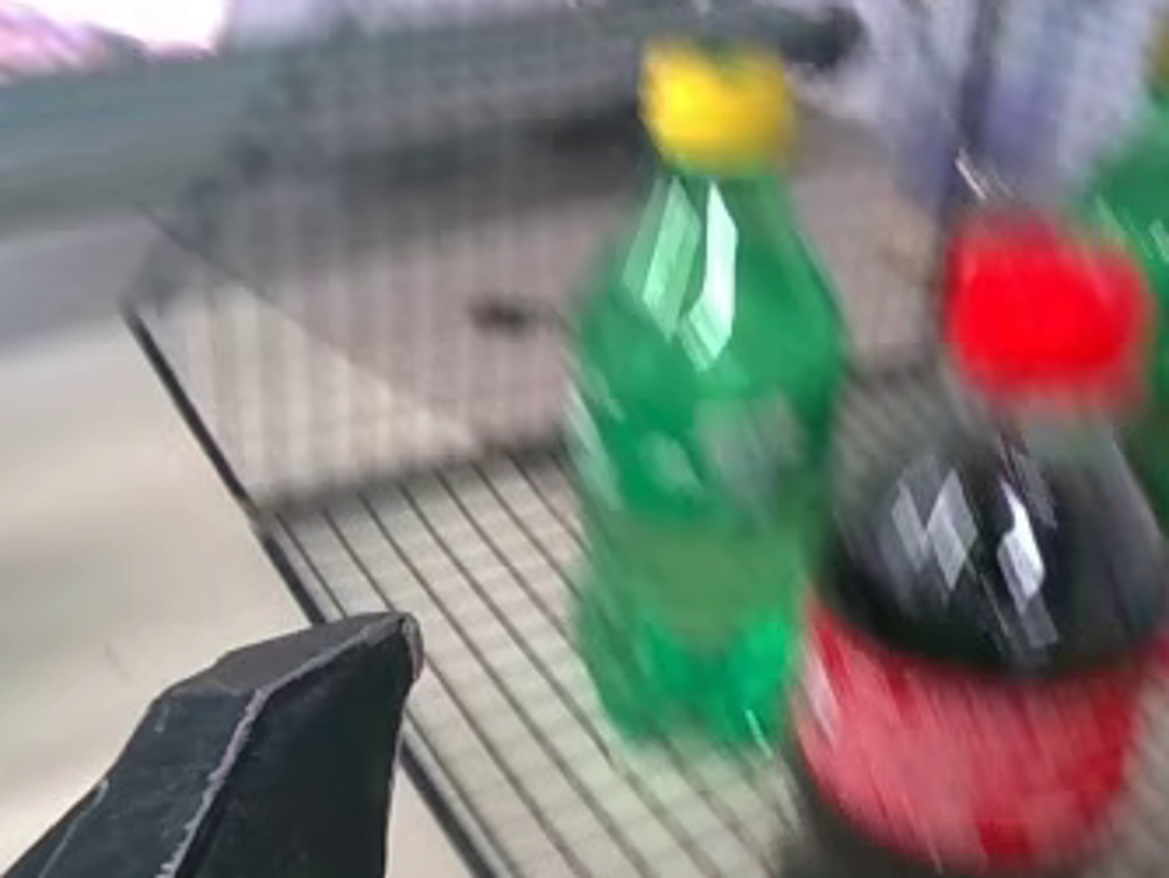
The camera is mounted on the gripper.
| the green bottle at [712, 334] size along longest axis | 15.7 cm |
| the green bottle at [712, 334] breadth | 5.7 cm |
| the green bottle at [712, 334] z-depth | 28.7 cm |
